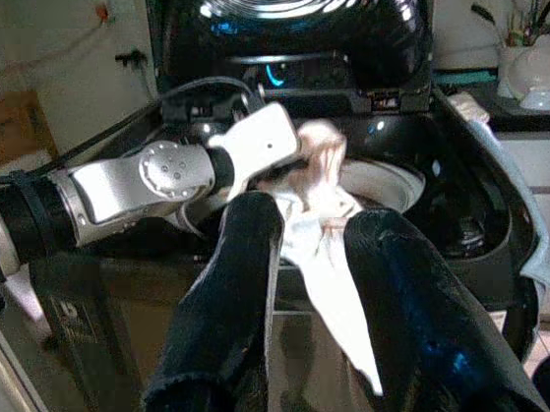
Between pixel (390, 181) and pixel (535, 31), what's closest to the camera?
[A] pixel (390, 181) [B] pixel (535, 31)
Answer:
A
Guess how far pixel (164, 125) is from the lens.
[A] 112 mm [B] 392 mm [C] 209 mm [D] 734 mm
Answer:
D
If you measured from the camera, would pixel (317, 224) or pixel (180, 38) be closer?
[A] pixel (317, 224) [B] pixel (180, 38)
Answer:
A
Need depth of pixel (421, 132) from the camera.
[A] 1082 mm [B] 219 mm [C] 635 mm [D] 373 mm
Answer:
C
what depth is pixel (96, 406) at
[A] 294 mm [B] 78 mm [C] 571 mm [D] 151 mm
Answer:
C
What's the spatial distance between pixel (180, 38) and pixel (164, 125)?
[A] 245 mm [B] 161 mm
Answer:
B
